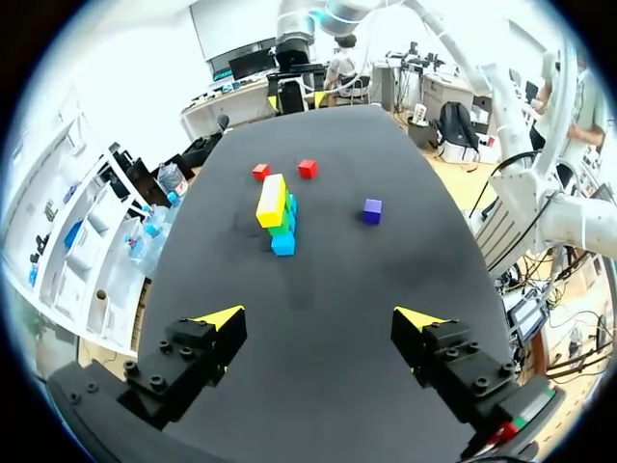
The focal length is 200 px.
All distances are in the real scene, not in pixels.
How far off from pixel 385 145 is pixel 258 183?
35.6 cm

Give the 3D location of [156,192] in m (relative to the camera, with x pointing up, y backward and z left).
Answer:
(0.428, -1.506, 1.589)

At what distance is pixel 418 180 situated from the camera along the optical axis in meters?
0.404

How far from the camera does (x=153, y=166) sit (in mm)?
1795

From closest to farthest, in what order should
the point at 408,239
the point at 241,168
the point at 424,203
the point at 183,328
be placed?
1. the point at 183,328
2. the point at 408,239
3. the point at 424,203
4. the point at 241,168

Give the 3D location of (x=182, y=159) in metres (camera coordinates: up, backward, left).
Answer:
(0.833, -1.749, 1.476)

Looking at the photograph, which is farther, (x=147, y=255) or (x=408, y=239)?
(x=147, y=255)

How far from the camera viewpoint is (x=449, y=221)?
1.082 feet

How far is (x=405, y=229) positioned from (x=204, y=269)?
38.0cm

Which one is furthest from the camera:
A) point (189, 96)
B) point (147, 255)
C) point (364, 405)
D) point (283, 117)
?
point (189, 96)

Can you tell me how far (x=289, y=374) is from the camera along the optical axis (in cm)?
22.6

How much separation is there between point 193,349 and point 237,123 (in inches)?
144.83

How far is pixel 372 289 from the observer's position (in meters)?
0.283

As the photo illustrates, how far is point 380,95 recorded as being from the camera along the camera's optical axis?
246.7cm

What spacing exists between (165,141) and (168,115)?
40.5 centimetres

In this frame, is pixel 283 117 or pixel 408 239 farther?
pixel 283 117

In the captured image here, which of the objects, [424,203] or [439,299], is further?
[424,203]

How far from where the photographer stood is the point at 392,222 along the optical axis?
34.8cm

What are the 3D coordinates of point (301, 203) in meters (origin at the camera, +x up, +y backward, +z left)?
(0.067, -0.409, 0.033)

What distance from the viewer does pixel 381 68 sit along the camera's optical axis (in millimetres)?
2055

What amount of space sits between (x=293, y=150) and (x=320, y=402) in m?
0.576

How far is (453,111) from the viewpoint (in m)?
1.285

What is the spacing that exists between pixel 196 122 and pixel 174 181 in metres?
1.426
